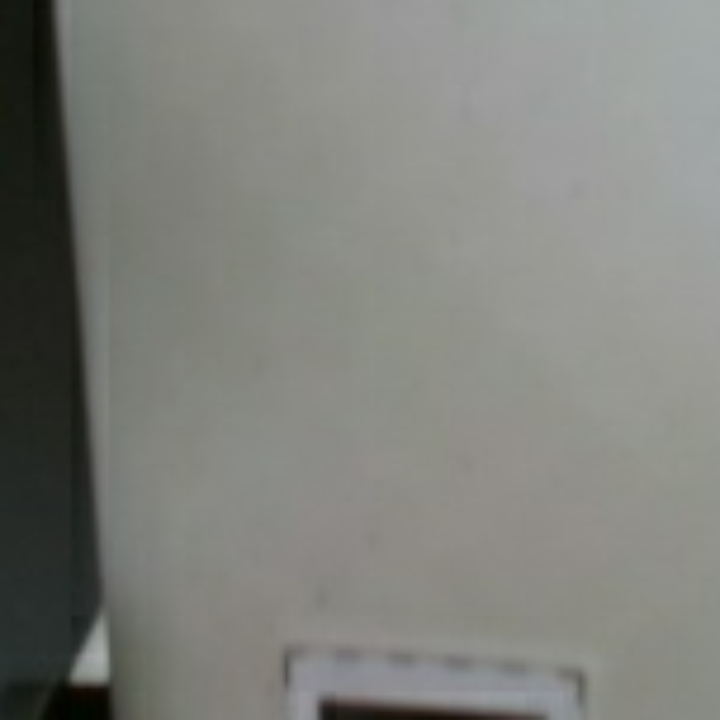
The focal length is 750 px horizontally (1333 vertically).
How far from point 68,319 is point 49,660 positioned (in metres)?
0.082

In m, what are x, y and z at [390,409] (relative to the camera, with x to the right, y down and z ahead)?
(0.003, 0.002, 0.065)

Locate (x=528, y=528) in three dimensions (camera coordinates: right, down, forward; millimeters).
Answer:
(15, 8, 66)

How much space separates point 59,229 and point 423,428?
8.81 inches

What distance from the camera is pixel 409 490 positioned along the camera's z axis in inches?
2.59

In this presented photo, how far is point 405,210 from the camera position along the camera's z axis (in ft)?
0.201

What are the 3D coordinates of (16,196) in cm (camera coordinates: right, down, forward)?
(-11.7, -3.1, 25.8)

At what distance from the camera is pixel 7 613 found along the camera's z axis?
29.5 cm

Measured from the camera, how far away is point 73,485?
10.97 inches

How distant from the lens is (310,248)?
0.062m

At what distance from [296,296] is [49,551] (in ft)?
0.828

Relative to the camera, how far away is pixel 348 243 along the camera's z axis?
6.2 centimetres

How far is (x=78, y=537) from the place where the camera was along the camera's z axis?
0.928ft

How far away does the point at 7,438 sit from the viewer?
0.914 feet

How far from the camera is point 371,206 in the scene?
6.1 cm
